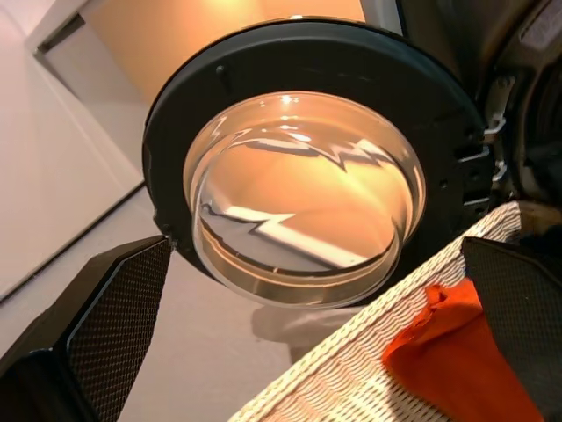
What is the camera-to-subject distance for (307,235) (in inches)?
15.20

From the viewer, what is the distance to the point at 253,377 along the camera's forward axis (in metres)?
0.715

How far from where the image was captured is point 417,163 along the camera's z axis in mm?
358

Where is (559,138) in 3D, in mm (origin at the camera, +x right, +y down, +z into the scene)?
(281, -75, 339)

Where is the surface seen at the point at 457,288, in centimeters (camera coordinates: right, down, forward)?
(17.3, 7.3, 33.0)

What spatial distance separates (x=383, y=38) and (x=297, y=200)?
17.3 cm

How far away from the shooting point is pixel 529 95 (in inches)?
12.97

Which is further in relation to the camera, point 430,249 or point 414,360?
point 430,249

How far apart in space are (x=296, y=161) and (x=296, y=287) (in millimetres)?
155

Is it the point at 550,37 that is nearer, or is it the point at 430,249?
the point at 550,37

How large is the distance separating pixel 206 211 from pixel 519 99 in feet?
1.120

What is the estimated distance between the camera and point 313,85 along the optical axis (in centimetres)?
32.0

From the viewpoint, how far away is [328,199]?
14.39 inches

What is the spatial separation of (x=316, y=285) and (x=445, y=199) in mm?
176

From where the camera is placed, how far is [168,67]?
0.748m

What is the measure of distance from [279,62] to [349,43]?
2.47 inches

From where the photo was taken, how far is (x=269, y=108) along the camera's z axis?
1.101 ft

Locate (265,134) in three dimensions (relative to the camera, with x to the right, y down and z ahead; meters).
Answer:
(-0.013, -0.079, 0.346)

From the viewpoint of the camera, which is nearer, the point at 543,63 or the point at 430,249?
the point at 543,63

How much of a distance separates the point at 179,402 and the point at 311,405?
0.565 meters

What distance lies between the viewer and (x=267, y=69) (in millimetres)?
315
